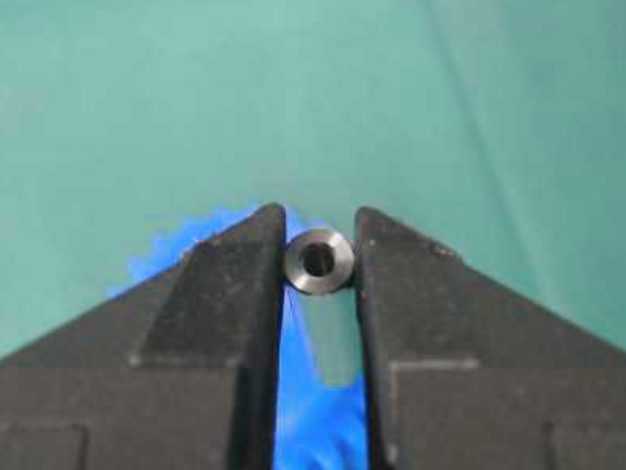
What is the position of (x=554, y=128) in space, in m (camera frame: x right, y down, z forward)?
(0.078, -0.034, 0.335)

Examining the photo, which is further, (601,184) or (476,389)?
(601,184)

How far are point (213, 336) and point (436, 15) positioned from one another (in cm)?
27.5

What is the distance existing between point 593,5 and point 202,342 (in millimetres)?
293

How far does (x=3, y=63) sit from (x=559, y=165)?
19.1cm

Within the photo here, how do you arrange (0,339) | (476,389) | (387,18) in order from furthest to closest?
1. (387,18)
2. (0,339)
3. (476,389)

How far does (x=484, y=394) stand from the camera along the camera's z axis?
0.299ft

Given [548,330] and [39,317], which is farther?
[39,317]

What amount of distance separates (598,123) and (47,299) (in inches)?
7.19

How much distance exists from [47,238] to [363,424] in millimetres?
124

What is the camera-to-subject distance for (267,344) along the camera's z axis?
130mm

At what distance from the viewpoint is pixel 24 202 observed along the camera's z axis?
1.087 ft

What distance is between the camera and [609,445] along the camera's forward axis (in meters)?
0.082

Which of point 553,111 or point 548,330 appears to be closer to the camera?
point 548,330

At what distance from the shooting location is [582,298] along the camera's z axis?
12.04 inches

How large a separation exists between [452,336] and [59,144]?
260 millimetres

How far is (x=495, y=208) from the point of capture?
1.056ft

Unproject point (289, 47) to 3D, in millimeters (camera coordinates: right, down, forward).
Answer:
(-8, -65, 356)

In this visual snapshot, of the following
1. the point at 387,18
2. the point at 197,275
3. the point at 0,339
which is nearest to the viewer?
the point at 197,275

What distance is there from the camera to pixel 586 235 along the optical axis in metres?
0.316

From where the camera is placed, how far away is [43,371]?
95 millimetres

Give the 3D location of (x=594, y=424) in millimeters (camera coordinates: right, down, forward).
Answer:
(23, 15, 85)

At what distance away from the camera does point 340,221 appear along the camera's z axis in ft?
1.058
